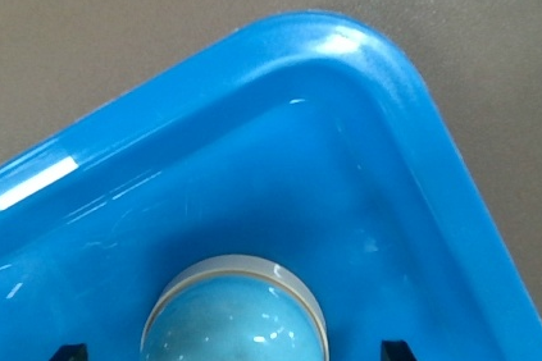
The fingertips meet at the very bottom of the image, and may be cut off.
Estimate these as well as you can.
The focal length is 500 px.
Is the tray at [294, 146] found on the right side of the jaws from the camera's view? yes
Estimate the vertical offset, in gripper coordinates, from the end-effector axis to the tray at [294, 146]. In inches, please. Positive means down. -2.6
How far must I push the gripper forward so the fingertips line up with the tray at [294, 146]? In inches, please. 0.5
